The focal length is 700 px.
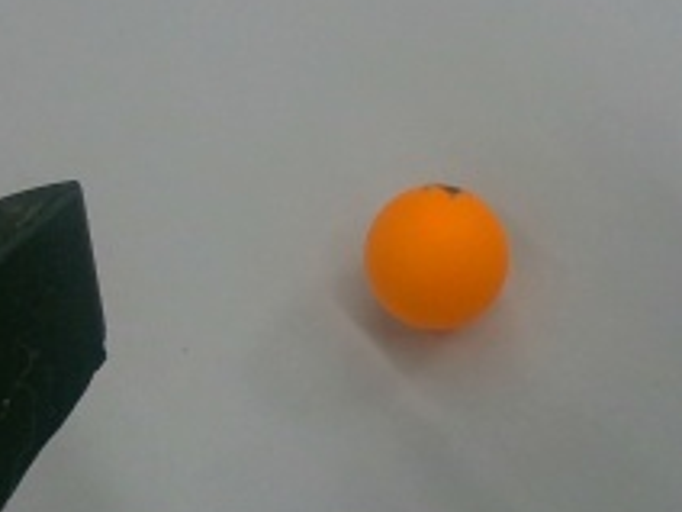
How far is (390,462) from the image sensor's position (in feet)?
0.63

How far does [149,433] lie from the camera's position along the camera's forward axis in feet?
0.65

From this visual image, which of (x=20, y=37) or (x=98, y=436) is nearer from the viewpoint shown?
(x=98, y=436)

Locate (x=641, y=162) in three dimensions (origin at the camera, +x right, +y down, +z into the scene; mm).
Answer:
(103, -32, 232)

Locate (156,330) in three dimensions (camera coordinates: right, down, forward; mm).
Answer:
(-54, 22, 213)

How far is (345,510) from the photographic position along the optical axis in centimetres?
18.6

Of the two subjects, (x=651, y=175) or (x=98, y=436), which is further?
(x=651, y=175)

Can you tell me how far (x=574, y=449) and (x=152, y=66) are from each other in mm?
197

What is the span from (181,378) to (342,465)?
0.05 metres

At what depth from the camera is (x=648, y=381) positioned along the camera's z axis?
0.645 feet

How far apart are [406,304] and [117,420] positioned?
8.7 cm

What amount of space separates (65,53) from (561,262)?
0.649 feet

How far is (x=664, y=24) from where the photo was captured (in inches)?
10.34

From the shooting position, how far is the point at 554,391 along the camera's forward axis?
19.7 centimetres

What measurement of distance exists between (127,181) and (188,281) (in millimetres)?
45

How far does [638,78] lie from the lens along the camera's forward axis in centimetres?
25.0

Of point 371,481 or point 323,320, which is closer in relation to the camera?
point 371,481

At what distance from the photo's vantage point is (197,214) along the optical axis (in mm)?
231

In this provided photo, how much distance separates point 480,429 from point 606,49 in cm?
15.5

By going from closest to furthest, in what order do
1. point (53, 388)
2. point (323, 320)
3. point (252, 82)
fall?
point (53, 388), point (323, 320), point (252, 82)

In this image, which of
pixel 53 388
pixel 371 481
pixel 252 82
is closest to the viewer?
pixel 53 388

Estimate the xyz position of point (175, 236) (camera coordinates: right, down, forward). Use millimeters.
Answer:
(-53, -6, 228)

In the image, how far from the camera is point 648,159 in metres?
0.23
